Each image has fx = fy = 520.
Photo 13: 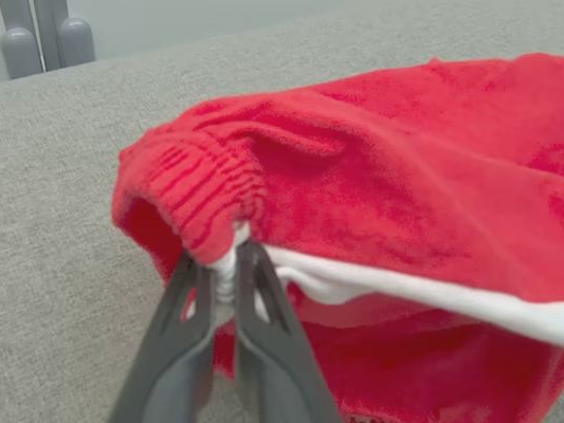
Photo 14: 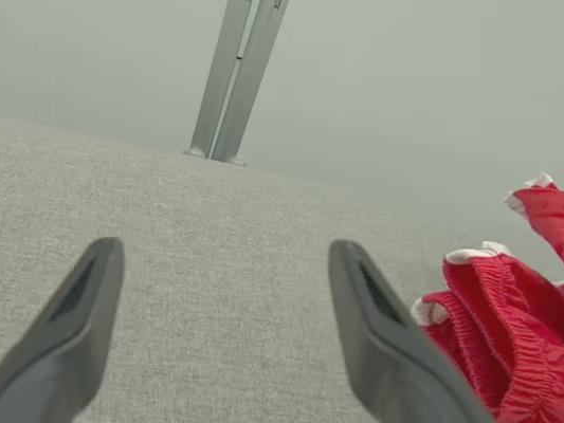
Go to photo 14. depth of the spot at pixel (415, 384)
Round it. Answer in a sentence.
Looking through the camera, the spot at pixel (415, 384) is about 8 centimeters away.
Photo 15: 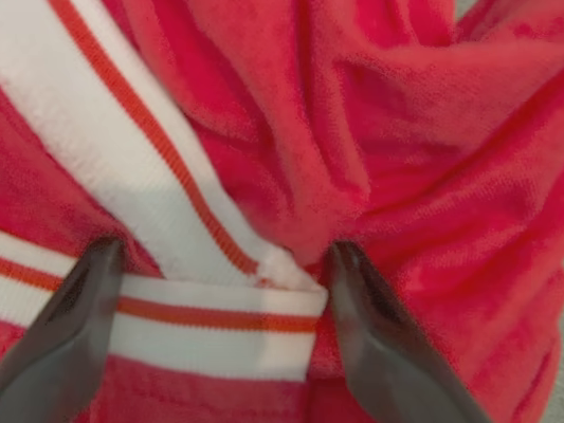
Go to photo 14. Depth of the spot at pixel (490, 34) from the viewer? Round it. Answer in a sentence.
The distance between the camera and the spot at pixel (490, 34) comes out to 80 centimeters.
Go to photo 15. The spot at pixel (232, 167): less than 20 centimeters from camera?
yes
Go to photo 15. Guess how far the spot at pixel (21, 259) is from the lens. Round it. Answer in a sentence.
The distance from the camera to the spot at pixel (21, 259) is 10 centimeters.
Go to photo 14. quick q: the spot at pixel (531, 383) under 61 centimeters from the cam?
yes
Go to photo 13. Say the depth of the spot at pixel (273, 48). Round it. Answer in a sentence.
As far as I can tell, the spot at pixel (273, 48) is 39 centimeters from the camera.
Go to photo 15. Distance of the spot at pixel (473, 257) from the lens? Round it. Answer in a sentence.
The camera sees the spot at pixel (473, 257) at a depth of 11 centimeters.
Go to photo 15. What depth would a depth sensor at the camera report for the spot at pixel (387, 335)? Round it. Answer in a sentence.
The range from the camera to the spot at pixel (387, 335) is 8 centimeters.
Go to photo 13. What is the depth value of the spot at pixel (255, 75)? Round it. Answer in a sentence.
The camera sees the spot at pixel (255, 75) at a depth of 35 centimeters.
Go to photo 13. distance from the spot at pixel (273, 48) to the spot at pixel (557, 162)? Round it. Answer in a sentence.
The spot at pixel (273, 48) and the spot at pixel (557, 162) are 23 centimeters apart.
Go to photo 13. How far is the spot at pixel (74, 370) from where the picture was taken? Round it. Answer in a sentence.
The range from the camera to the spot at pixel (74, 370) is 19 centimeters.
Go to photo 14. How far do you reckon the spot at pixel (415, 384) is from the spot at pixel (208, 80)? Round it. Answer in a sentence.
The segment joining the spot at pixel (415, 384) and the spot at pixel (208, 80) has a length of 71 centimeters.
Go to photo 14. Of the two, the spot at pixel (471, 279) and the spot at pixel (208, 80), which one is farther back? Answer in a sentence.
Depth comparison of the spot at pixel (471, 279) and the spot at pixel (208, 80): the farther is the spot at pixel (208, 80).
